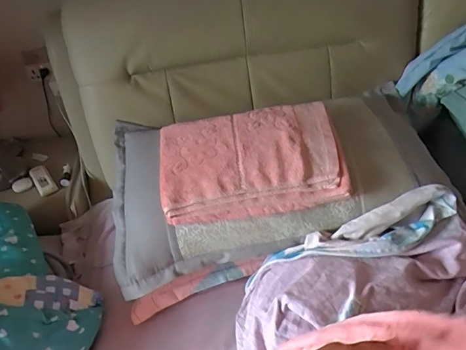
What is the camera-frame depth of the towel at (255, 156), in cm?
83.2
